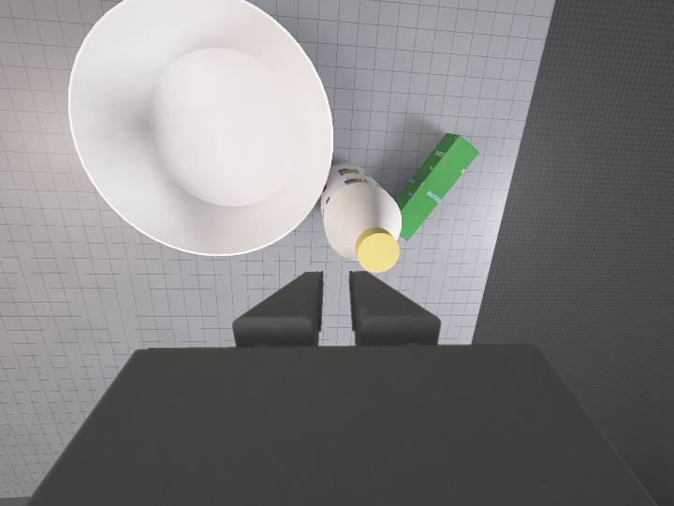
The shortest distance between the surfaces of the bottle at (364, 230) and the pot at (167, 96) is 0.4cm.
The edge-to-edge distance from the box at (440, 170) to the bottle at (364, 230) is 2.7cm.
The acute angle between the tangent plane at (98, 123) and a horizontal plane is 72°.
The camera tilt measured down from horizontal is 67°.
